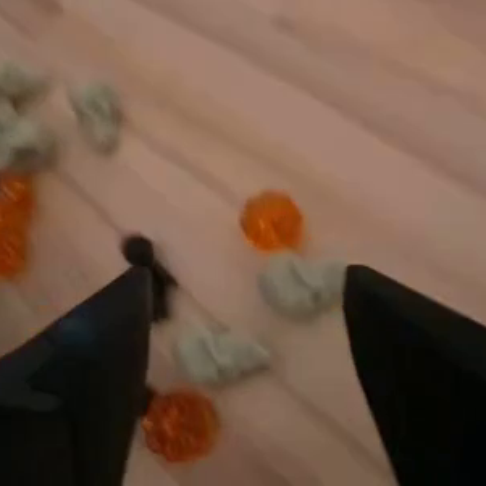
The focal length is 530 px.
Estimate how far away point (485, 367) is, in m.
0.064
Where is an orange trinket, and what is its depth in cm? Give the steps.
Location: (273, 218)
Edge pixels: (241, 221), (302, 221)
Span in the image = 302 - 241 = 61 px
Actual span ≈ 2.4 cm
Depth = focal length * actual span / span in the image = 530 * 2.4 / 61 = 20.9 cm
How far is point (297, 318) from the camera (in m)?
0.188
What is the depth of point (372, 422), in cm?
16.8
